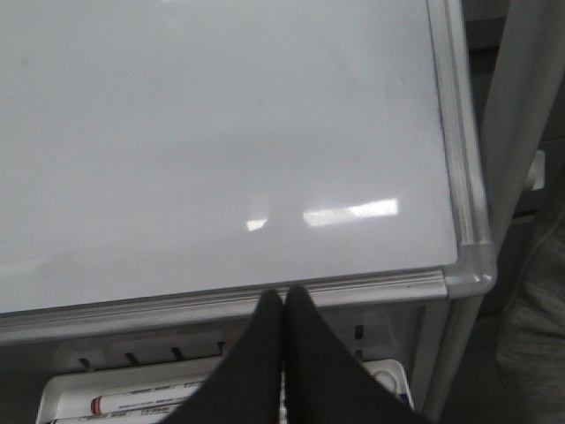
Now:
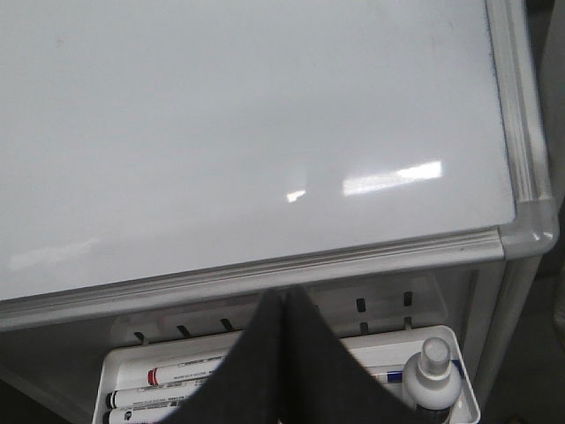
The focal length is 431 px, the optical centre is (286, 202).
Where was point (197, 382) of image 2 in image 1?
[143, 412]
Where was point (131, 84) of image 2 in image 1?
[98, 108]
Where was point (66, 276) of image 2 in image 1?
[12, 298]
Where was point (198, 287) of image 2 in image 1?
[150, 314]
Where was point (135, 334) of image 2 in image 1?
[80, 360]
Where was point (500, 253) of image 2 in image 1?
[444, 293]
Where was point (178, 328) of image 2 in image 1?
[126, 355]
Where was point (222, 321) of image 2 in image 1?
[172, 349]
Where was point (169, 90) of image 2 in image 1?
[136, 117]
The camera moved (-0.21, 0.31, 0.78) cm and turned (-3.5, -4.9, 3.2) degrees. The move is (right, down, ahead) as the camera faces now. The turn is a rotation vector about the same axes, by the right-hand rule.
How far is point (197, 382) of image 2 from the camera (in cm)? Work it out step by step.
Match in image 1: (143, 412)
Lens distortion: small
With the camera's turn undone = (143, 412) rotated by (3.5, 4.9, -3.2) degrees = (197, 382)
Shift in x = 197 - 197 = 0 px, too small to triangulate
Depth by eye ~ 37.8 cm
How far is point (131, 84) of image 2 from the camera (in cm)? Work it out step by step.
Match in image 1: (98, 108)
Lens distortion: small
With the camera's turn undone = (98, 108) rotated by (3.5, 4.9, -3.2) degrees = (133, 93)
Shift in y = 93 - 84 = 9 px, too small to triangulate
Depth by eye ~ 25.8 cm
